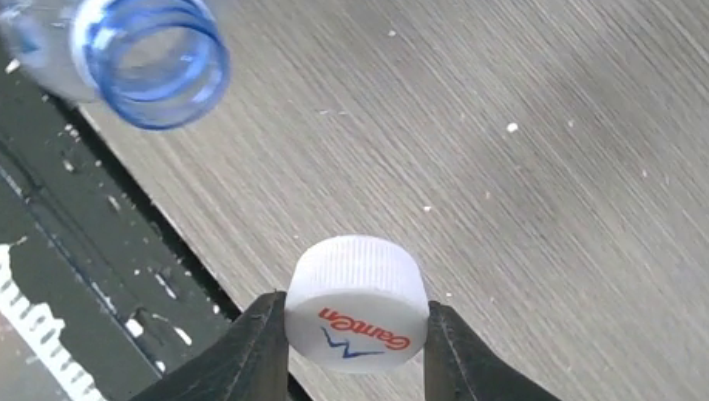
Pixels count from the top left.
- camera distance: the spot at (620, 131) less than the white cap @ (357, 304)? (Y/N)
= N
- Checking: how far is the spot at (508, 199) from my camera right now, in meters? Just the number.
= 0.354
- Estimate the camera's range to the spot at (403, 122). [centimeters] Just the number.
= 36.3
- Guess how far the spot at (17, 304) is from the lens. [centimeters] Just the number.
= 43.8
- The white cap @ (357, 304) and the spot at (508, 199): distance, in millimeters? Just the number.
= 240
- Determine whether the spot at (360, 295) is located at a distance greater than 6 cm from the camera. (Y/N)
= Y
